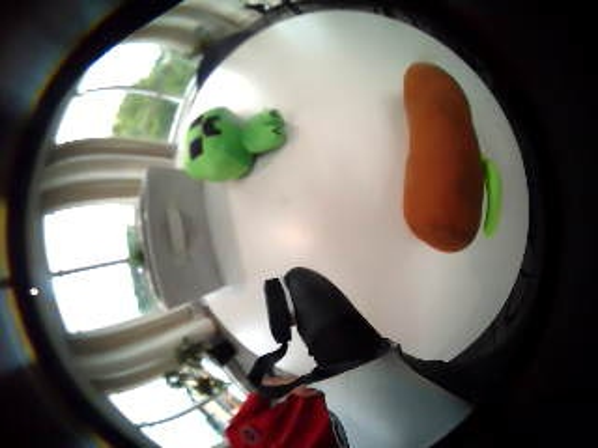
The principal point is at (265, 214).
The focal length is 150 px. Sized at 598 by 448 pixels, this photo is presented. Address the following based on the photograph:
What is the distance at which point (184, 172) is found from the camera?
0.363 metres
